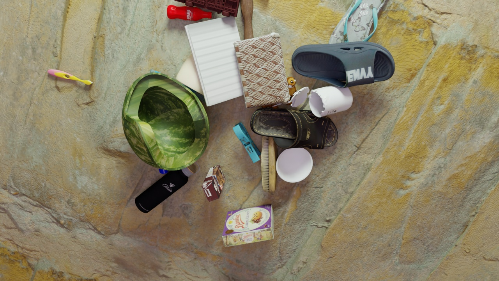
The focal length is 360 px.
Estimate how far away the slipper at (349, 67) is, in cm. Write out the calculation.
Opposite edges: (293, 67), (394, 61)
Real size across the line of sight ~ 26.3 cm
Apparent size = sqrt((394 - 293)**2 + (67 - 61)**2) = 101 px
Distance = focal length * real size / apparent size = 360 * 26.3 / 101 = 93.7 cm
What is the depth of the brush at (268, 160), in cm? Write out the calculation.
Opposite edges: (268, 137), (268, 192)
Real size across the line of sight ~ 16.3 cm
Apparent size = 192 - 137 = 55 px
Distance = focal length * real size / apparent size = 360 * 16.3 / 55 = 106.7 cm
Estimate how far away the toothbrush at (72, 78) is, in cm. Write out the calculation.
Opposite edges: (47, 70), (92, 82)
Real size across the line of sight ~ 13.8 cm
Apparent size = sqrt((92 - 47)**2 + (82 - 70)**2) = 47 px
Distance = focal length * real size / apparent size = 360 * 13.8 / 47 = 105.7 cm
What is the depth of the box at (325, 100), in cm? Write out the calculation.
Opposite edges: (291, 102), (353, 100)
Real size across the line of sight ~ 16.6 cm
Apparent size = sqrt((353 - 291)**2 + (102 - 100)**2) = 62 px
Distance = focal length * real size / apparent size = 360 * 16.6 / 62 = 96.4 cm
